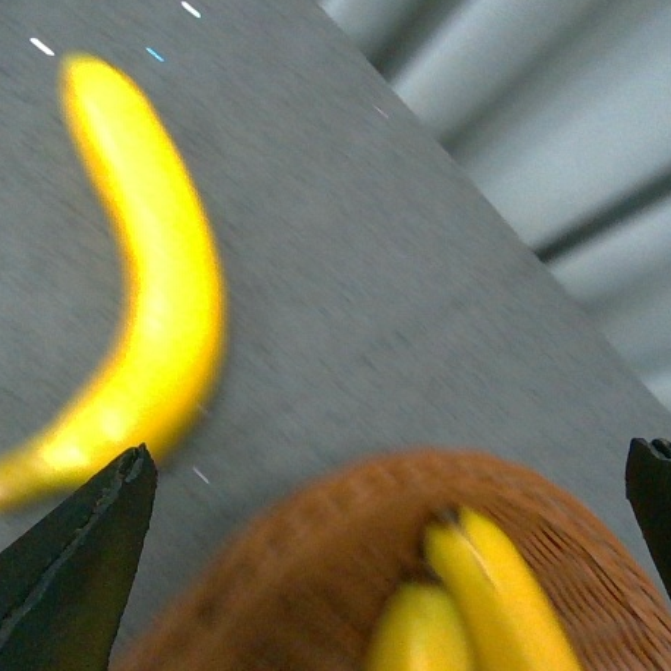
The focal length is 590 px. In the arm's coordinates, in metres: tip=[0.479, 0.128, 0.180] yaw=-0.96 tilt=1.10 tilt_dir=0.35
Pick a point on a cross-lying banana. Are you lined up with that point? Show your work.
Cross-lying banana: pixel (495, 613)
Where the gripper would land if it went straight down: (146, 563)
Error right in the picture ~ 0.134 m
Error up in the picture ~ -0.014 m
Picture right, in the arm's axes = (cos(yaw), sin(yaw)) = (cos(-0.96), sin(-0.96)) = (0.574, -0.819)
Picture up, in the arm's axes = (-sin(yaw), cos(yaw)) = (0.819, 0.574)
Move = error right * picture right + error up * picture up = 0.134 * (0.574, -0.819) + (-0.014) * (0.819, 0.574) = (0.065, -0.118) m
Target = tip + move = (0.479, 0.128) + (0.065, -0.118) = (0.544, 0.010) m
Distance to move = sqrt(0.065**2 + (-0.118)**2) = 0.135 m
Lined up (within 0.02 m)? 0.135 >= 0.02, so no
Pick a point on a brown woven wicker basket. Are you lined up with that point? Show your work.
Brown woven wicker basket: pixel (304, 608)
Where the gripper would land if it went straight down: (146, 563)
Error right in the picture ~ 0.061 m
Error up in the picture ~ -0.014 m
Picture right, in the arm's axes = (cos(yaw), sin(yaw)) = (cos(-0.96), sin(-0.96)) = (0.574, -0.819)
Picture up, in the arm's axes = (-sin(yaw), cos(yaw)) = (0.819, 0.574)
Move = error right * picture right + error up * picture up = 0.061 * (0.574, -0.819) + (-0.014) * (0.819, 0.574) = (0.024, -0.058) m
Target = tip + move = (0.479, 0.128) + (0.024, -0.058) = (0.503, 0.070) m
Distance to move = sqrt(0.024**2 + (-0.058)**2) = 0.063 m
Lined up (within 0.02 m)? 0.063 >= 0.02, so no
